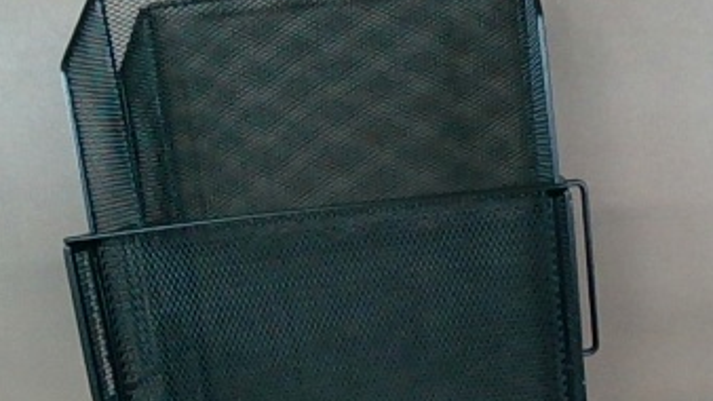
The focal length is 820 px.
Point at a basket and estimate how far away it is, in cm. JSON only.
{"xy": [330, 304], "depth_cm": 55.2}
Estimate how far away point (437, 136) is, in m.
0.537
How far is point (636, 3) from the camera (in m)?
0.523
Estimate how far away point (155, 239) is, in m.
0.492
